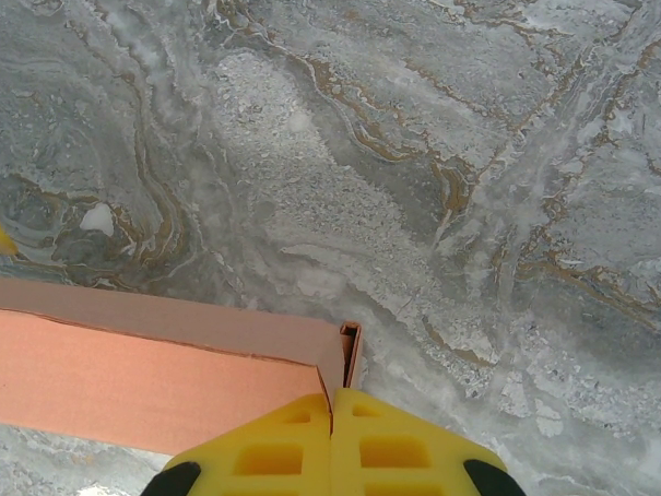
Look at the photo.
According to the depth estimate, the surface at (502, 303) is 21.0 cm from the camera.
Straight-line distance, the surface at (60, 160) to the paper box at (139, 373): 20.5 cm.
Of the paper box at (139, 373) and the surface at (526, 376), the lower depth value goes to the paper box at (139, 373).
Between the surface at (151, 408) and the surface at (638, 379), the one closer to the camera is the surface at (151, 408).
